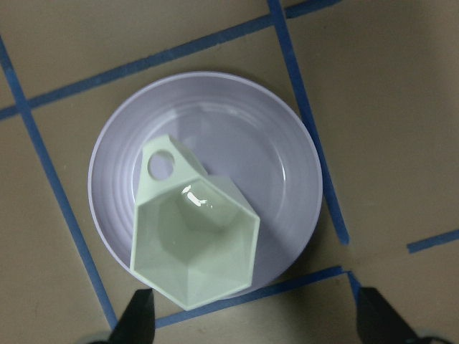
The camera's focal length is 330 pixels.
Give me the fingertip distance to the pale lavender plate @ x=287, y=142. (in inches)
6.2 inches
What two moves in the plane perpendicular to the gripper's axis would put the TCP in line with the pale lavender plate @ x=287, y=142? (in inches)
1.4 inches right, 2.8 inches up
